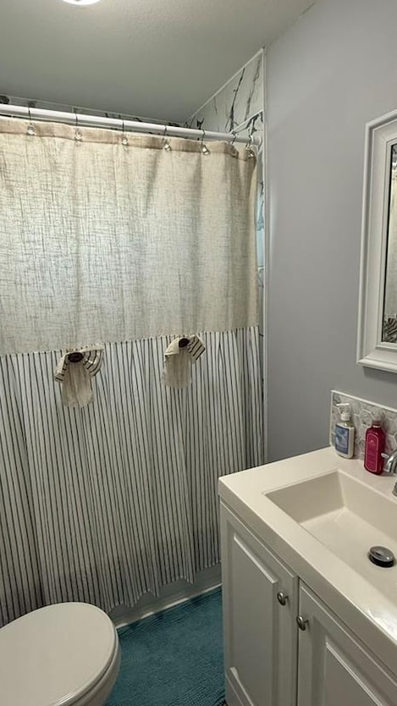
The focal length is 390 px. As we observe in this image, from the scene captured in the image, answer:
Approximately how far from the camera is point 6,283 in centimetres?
132

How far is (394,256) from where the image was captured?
1174mm

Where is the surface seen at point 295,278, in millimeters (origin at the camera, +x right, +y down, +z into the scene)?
(388, -292, 1561)

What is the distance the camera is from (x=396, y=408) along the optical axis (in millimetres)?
1188

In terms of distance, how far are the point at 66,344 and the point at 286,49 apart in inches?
53.8

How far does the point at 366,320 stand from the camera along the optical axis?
125 cm

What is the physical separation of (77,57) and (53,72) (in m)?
0.17

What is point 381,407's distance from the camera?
1229mm

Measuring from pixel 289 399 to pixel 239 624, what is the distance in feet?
2.77

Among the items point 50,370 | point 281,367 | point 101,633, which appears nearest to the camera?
point 101,633

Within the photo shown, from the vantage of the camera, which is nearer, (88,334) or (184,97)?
(88,334)

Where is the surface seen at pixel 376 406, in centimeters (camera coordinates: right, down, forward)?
(57, 17, 124)

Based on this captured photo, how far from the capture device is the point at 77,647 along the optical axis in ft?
3.77

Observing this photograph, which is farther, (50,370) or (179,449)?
(179,449)

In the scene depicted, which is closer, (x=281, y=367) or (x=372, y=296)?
(x=372, y=296)

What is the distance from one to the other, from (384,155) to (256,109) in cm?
76

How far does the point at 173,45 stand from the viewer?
60.1 inches

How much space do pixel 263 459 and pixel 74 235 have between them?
1320 millimetres

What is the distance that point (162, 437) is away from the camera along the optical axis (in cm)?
167

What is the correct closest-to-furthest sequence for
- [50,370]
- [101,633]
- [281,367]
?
[101,633] < [50,370] < [281,367]

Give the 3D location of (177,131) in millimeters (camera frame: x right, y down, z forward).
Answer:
(-81, -841, 1507)

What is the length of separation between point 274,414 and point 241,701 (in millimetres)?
1034

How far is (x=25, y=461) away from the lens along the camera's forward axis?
4.76 feet
